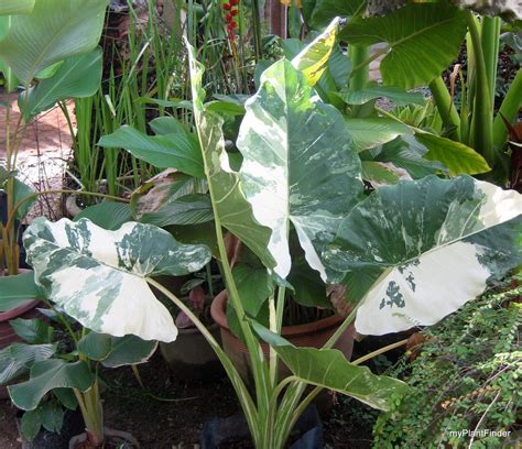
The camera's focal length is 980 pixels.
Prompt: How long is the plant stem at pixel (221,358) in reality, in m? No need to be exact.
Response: Roughly 0.40 m.

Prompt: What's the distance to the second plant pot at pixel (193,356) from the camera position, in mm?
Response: Roughly 2704 mm.

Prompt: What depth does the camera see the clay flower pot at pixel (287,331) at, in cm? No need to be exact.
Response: Roughly 232 cm.

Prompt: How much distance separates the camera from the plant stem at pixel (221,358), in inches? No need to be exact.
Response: Roughly 80 in.

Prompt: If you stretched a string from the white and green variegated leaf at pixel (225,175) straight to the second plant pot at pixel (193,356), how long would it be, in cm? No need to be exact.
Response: Roughly 103 cm.

